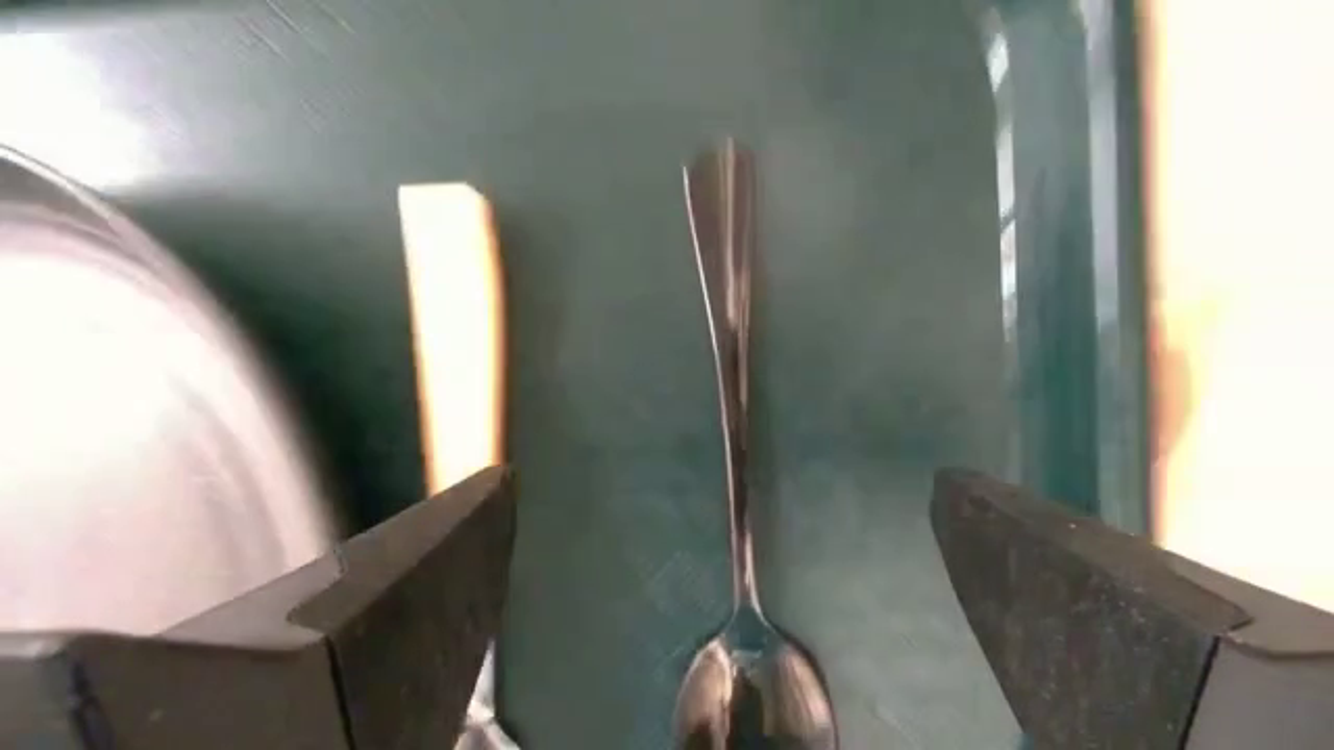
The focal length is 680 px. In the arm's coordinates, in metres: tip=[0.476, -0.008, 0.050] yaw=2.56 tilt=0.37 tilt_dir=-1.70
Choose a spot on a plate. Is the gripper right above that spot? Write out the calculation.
Plate: pixel (124, 459)
Where the gripper would land: (751, 458)
Offset right in the image ≈ -0.168 m
Offset up in the image ≈ -0.003 m
Image right, in the arm's axes = (cos(yaw), sin(yaw)) = (cos(2.56), sin(2.56)) = (-0.836, 0.549)
Image up, in the arm's axes = (-sin(yaw), cos(yaw)) = (-0.549, -0.836)
Move = offset right · image right + offset up · image up = -0.168 · (-0.836, 0.549) + (-0.003) · (-0.549, -0.836) = (0.142, -0.090) m
Goal = tip + move = (0.476, -0.008) + (0.142, -0.090) = (0.618, -0.098) m
Distance to move = √(0.142² + (-0.090)²) = 0.168 m
Lined up (within 0.02 m)? 0.168 ≥ 0.02, so no
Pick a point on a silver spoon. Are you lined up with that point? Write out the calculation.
Silver spoon: pixel (726, 398)
Where the gripper would land: (751, 458)
Offset right in the image ≈ -0.006 m
Offset up in the image ≈ 0.014 m
Image right, in the arm's axes = (cos(yaw), sin(yaw)) = (cos(2.56), sin(2.56)) = (-0.836, 0.549)
Image up, in the arm's axes = (-sin(yaw), cos(yaw)) = (-0.549, -0.836)
Move = offset right · image right + offset up · image up = -0.006 · (-0.836, 0.549) + 0.014 · (-0.549, -0.836) = (-0.003, -0.015) m
Goal = tip + move = (0.476, -0.008) + (-0.003, -0.015) = (0.473, -0.023) m
Distance to move = √((-0.003)² + (-0.015)²) = 0.015 m
Lined up (within 0.02 m)? 0.015 < 0.02, so yes
